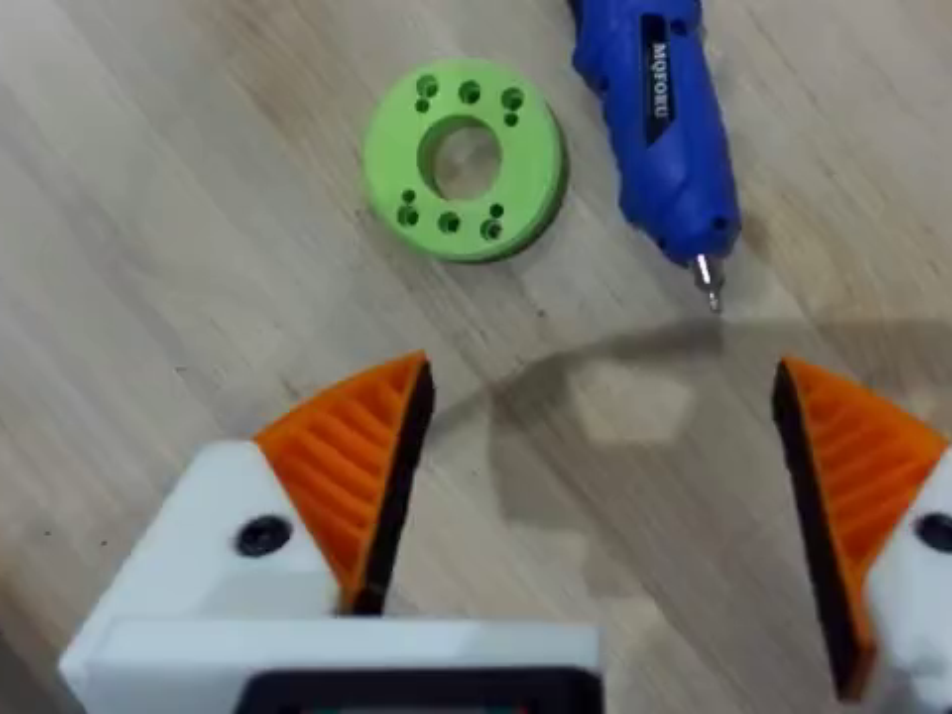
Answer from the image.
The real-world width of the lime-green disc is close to 0.089 metres.
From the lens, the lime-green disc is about 0.320 metres away.
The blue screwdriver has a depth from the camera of 0.287 metres.
